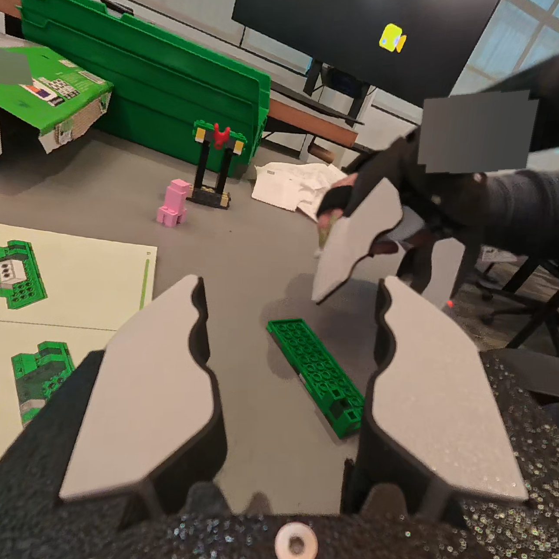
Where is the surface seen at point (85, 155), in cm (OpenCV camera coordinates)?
(-21.7, -13.5, 41.3)

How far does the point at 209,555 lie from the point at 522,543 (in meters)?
0.047

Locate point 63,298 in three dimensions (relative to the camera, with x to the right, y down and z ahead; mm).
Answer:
(-130, 14, 215)

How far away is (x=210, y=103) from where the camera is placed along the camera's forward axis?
463 millimetres

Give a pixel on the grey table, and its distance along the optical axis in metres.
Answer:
(258, 245), 0.371 metres

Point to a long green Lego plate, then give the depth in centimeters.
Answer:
(315,372), 22.9 centimeters

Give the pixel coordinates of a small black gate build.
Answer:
(215, 166)

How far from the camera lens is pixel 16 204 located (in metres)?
0.285

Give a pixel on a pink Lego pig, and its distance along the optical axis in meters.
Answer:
(172, 202), 0.336 meters

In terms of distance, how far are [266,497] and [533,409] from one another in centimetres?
12.8

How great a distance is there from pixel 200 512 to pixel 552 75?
0.732 ft

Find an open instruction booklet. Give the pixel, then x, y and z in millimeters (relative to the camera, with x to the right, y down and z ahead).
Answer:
[9, 281], at (-159, 3, 214)

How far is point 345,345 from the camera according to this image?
0.903 ft

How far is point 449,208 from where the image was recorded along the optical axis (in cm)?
23.9

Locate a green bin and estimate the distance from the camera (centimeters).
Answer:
[145, 78], 45.5 centimeters

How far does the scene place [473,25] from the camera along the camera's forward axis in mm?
2574

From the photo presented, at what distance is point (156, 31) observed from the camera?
0.602 m

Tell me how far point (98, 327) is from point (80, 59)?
40.2cm

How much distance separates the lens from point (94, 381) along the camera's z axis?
80 mm

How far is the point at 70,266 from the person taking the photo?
0.242 m
